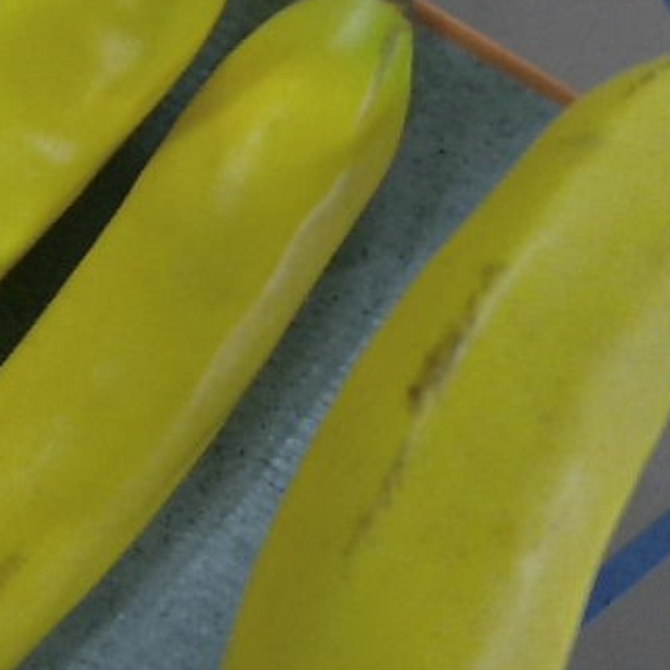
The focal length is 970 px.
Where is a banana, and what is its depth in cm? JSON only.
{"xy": [415, 598], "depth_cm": 11.0}
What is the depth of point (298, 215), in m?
0.164
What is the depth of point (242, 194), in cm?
16.2
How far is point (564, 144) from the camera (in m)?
0.142
